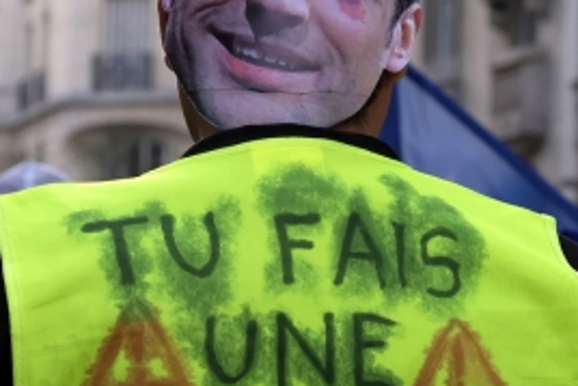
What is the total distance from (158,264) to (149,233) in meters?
0.04

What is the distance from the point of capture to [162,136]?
4125cm

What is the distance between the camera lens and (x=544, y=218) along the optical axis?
2190mm

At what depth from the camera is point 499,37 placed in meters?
23.0

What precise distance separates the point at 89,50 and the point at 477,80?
1857 cm

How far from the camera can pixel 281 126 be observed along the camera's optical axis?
218 centimetres

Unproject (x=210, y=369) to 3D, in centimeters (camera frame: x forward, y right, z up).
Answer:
(198, -7, -17)

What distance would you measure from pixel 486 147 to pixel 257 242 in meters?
4.45

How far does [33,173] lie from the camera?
6.71 metres

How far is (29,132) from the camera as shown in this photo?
44604 mm

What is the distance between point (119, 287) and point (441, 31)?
23.2 meters

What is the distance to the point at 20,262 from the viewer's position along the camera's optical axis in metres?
1.97

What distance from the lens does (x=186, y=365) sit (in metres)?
1.97

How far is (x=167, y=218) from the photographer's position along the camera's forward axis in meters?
2.05

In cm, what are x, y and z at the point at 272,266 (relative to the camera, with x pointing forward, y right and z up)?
(204, -2, -7)

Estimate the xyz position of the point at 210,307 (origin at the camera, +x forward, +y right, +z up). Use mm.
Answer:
(2006, -75, -108)

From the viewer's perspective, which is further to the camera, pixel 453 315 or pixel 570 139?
pixel 570 139

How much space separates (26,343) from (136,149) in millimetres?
39755

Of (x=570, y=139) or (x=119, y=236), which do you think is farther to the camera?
(x=570, y=139)

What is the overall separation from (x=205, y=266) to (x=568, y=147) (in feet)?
63.8

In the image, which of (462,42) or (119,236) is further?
(462,42)
